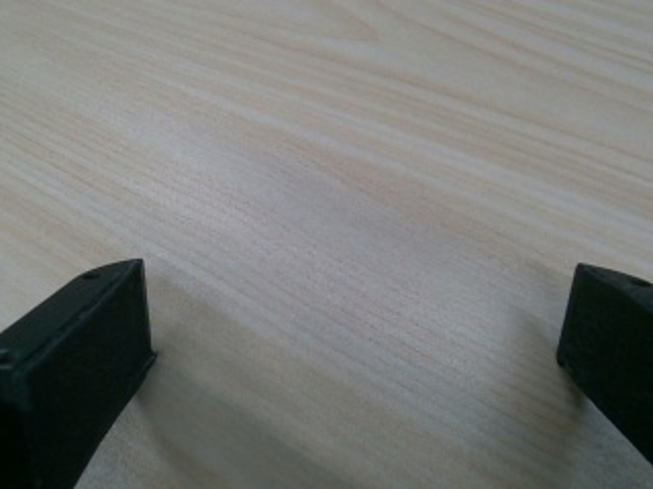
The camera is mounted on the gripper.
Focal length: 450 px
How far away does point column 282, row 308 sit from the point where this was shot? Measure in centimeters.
10.7 cm
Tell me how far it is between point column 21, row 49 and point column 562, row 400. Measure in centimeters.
18.9 cm
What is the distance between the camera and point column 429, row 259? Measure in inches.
4.5 in
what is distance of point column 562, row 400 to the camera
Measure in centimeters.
10.1 cm
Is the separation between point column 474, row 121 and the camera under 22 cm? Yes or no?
Yes
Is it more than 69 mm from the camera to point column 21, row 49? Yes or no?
Yes
